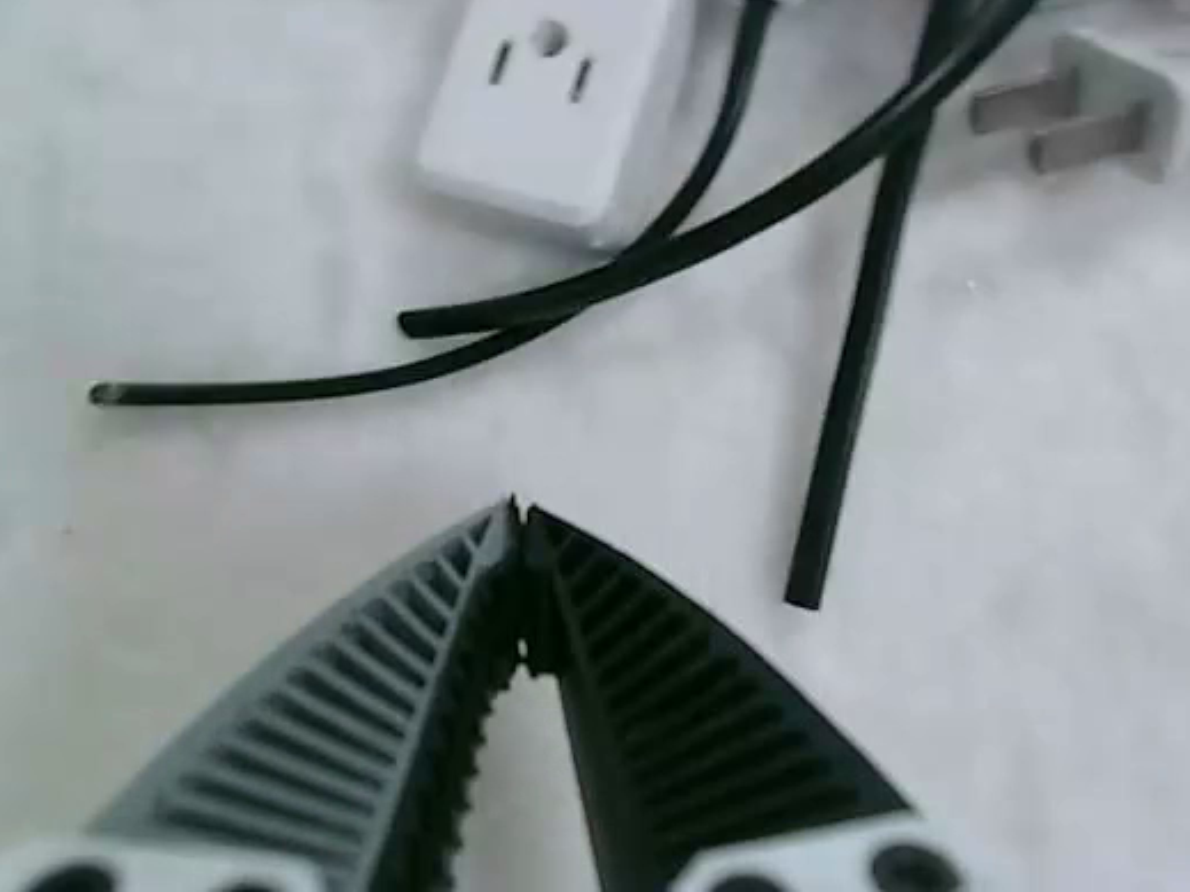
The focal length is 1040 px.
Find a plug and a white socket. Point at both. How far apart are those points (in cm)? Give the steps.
Plug: pixel (1131, 102), depth ≈ 11.6 cm
White socket: pixel (560, 67), depth ≈ 12.5 cm
Difference across the image ≈ 6.4 cm
Depth difference = 12.5 - 11.6 = 0.9 cm
Distance = √(difference across the image² + depth difference²) = √(6.4² + 0.9²) = 6.5 cm
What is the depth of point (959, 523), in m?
0.12
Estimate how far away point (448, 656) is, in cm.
10.0
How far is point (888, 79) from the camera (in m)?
0.14
